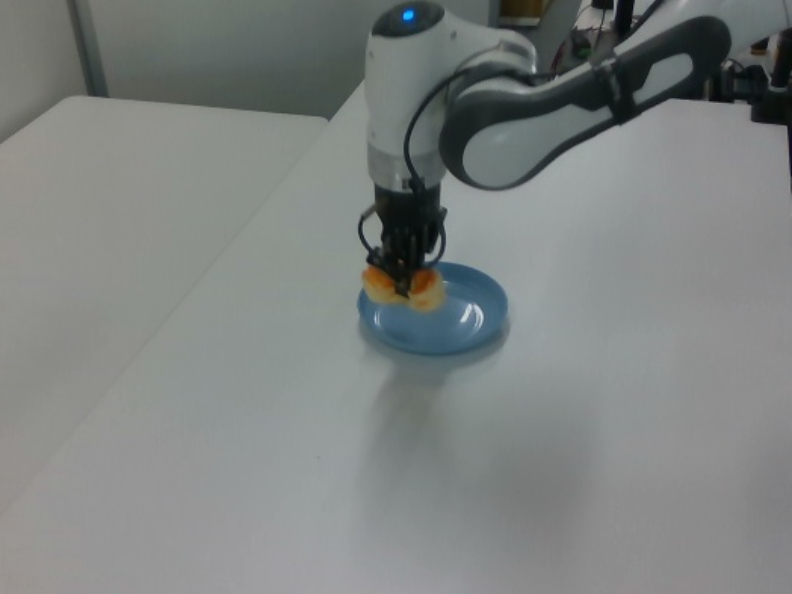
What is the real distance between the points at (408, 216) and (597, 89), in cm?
27.0
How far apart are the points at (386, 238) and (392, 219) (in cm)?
3.0
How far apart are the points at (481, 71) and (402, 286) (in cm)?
31.9
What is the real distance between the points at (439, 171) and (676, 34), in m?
0.28
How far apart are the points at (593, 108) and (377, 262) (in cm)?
31.4
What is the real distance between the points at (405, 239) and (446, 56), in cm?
23.4
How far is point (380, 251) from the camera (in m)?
1.05
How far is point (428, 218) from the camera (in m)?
1.03
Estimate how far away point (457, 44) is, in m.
0.89
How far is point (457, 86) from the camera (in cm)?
88.4
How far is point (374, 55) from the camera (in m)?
0.90
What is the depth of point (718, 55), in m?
0.79
